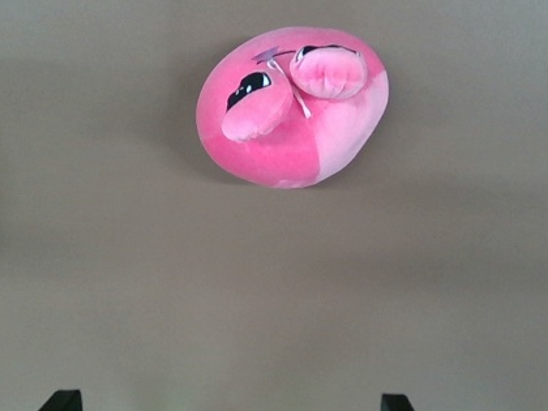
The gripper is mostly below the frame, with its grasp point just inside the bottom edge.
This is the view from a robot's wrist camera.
Prompt: I'm aiming for the toy at (291, 102): left or right from here?
Response: right

Prompt: tcp to the toy at (291, 102) along the approach axis, how far
Use cm.
Response: approx. 21.9 centimetres

Prompt: wrist camera vertical offset from the tool axis to the toy at (291, 102)
Use cm.
Response: up by 12.2 centimetres

